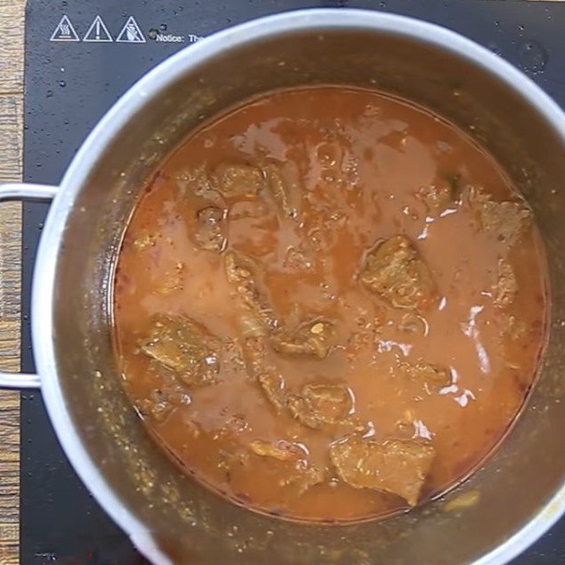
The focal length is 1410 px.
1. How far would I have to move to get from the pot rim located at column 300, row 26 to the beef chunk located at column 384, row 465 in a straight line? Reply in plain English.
It comes to 0.20 meters.
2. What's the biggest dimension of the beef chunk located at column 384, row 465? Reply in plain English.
It's 0.05 meters long.
